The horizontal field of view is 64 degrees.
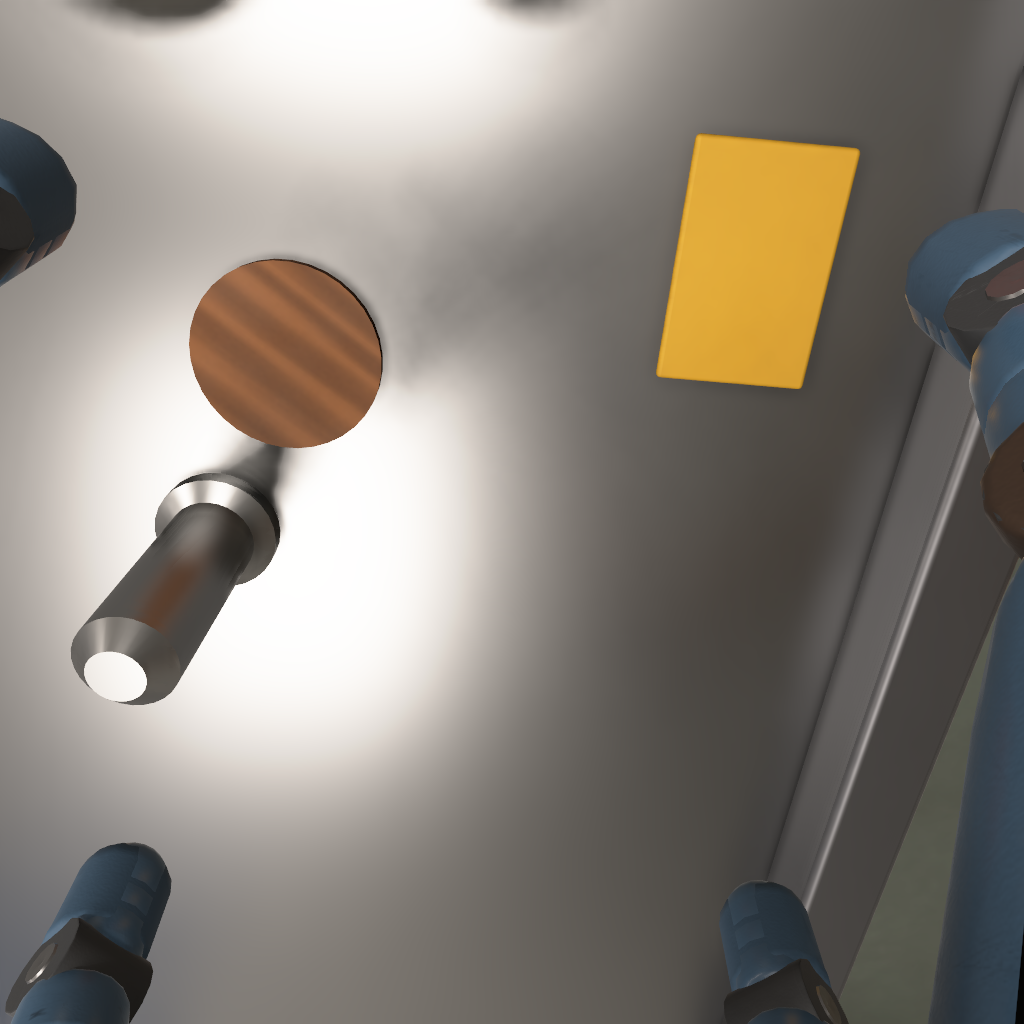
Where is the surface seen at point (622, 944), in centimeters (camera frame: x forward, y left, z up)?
(48.5, -6.5, -25.5)

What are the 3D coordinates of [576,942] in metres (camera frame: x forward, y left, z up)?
(0.485, -0.038, -0.253)

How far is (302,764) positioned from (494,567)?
15.4 cm

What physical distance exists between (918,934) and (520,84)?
204.8cm

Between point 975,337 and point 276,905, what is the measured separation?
48.1 centimetres

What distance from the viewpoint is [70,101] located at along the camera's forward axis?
292 millimetres

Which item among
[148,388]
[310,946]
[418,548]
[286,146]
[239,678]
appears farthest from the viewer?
[310,946]

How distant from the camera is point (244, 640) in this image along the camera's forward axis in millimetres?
392

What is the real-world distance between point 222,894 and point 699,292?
411 mm

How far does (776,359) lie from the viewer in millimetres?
328

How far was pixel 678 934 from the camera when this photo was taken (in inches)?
18.95

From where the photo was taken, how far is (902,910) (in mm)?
1763

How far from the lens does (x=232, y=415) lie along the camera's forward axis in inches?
13.32

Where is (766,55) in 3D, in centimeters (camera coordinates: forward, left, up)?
(28.5, -8.8, 15.8)

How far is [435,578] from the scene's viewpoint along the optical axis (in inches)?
14.83

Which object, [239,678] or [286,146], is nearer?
[286,146]

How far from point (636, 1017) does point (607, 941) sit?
0.074m

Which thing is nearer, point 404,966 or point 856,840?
point 856,840

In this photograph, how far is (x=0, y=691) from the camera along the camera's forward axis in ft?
1.329

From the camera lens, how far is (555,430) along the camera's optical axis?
345 millimetres

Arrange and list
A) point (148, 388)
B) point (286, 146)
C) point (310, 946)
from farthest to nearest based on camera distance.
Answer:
point (310, 946) > point (148, 388) > point (286, 146)

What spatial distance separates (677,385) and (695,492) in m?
0.049

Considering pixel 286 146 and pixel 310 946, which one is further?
pixel 310 946
